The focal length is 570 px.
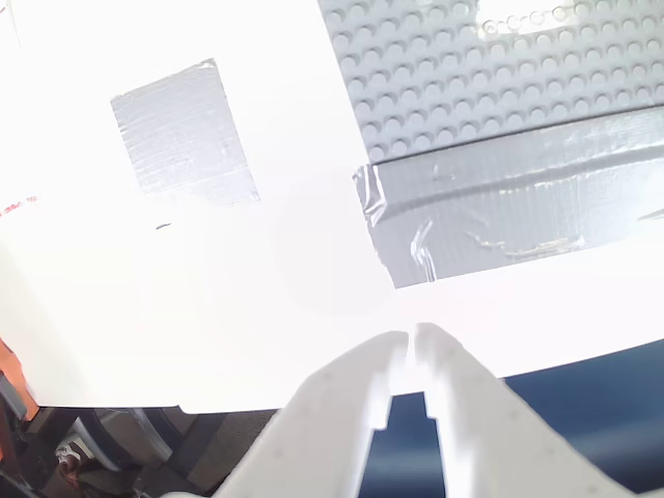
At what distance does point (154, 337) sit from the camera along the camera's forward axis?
259mm

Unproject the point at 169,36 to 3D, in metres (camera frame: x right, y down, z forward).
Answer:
(-0.067, -0.069, 0.191)

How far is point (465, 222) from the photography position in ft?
0.670

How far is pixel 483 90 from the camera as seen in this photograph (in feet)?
0.595

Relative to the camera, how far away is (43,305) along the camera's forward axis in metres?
0.267

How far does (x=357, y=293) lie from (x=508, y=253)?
63 mm

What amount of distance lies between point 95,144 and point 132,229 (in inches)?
1.64

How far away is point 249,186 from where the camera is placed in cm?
21.2

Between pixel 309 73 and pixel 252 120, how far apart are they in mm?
28

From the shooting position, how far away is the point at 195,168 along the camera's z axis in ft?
0.698

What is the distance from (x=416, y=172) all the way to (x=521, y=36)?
6.2cm

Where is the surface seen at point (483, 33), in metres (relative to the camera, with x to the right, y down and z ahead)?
(0.045, -0.062, 0.172)

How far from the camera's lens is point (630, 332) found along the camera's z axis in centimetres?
21.5

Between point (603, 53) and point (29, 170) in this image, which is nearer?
point (603, 53)

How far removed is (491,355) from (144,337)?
166mm

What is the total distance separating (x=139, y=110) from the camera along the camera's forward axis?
0.675 ft

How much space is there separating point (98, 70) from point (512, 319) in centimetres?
19.9

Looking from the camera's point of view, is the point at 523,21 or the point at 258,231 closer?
the point at 523,21

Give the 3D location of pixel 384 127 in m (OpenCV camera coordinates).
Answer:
(0.012, -0.033, 0.193)

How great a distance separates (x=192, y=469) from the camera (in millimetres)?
304
